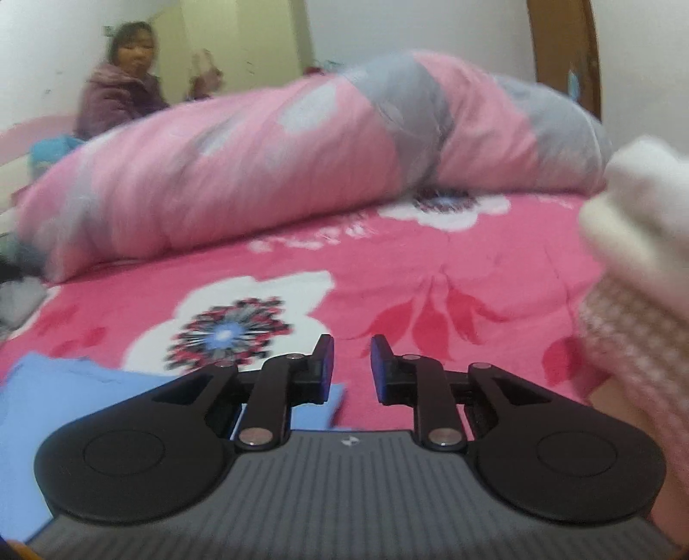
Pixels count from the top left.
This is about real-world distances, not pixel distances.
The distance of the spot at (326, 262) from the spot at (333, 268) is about two centimetres.
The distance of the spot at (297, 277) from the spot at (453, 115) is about thirty-eight centimetres.
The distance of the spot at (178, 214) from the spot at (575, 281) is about fifty-seven centimetres.
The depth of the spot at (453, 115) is forty-nine centimetres.
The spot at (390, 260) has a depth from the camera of forty centimetres.
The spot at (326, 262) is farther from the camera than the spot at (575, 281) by eleven centimetres.
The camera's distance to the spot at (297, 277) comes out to forty centimetres.
